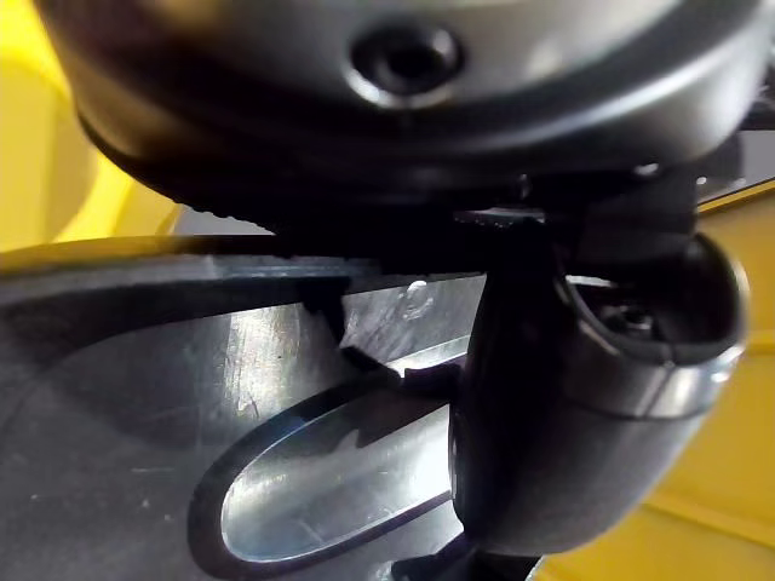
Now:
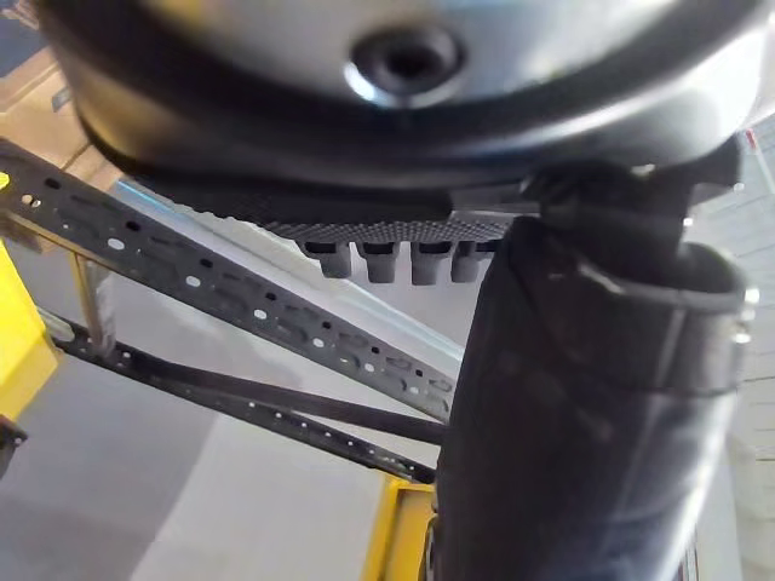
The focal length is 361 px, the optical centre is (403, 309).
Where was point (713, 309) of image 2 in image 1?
moved
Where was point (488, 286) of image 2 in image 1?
on the gripper
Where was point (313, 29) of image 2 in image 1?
moved
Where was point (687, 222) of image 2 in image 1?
moved
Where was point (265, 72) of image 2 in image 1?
on the gripper
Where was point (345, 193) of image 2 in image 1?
on the gripper
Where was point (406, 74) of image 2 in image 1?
on the gripper
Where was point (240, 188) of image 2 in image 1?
on the gripper
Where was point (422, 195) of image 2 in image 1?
on the gripper
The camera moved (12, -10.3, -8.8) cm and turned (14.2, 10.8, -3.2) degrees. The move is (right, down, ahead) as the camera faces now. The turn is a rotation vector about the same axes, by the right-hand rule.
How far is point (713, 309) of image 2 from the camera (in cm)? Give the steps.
Match in image 1: it moved, so can't triangulate
Depth by eye ~ 4.6 cm
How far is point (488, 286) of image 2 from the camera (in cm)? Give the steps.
Match in image 1: it moves with the camera, so can't triangulate
Depth by eye ~ 6.5 cm
